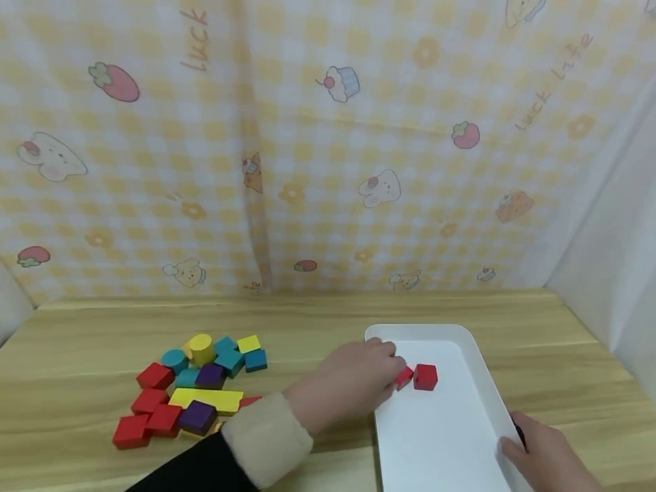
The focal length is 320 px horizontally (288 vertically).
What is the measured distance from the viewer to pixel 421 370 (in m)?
0.475

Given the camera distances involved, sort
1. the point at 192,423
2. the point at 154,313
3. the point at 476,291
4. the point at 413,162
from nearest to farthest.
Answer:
the point at 192,423, the point at 413,162, the point at 154,313, the point at 476,291

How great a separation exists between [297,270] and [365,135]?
0.283 m

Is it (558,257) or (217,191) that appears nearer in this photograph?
(217,191)

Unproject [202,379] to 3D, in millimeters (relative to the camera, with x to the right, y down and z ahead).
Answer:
(-169, 202, 456)

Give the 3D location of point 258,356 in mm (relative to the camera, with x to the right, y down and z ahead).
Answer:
(-105, 188, 504)

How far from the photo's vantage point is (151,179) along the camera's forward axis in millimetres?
451

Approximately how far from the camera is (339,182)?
0.458 m

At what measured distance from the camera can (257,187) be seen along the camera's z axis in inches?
19.08

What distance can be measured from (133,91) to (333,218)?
0.950ft

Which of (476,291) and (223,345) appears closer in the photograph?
(223,345)

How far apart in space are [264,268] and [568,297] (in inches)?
24.91

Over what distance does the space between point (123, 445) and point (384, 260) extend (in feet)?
1.468

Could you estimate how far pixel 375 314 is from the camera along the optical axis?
1.939 ft

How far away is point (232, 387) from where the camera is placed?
0.474m

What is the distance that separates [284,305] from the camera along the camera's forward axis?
24.03 inches

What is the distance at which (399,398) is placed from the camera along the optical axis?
461 mm

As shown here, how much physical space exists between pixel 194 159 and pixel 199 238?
150 millimetres

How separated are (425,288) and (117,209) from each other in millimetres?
549

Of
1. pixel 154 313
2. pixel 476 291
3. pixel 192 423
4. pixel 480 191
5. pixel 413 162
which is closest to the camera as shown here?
pixel 192 423

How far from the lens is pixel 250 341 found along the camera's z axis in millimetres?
521

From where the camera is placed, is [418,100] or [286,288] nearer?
[418,100]

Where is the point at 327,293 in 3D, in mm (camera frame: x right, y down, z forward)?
(1, 104, 636)
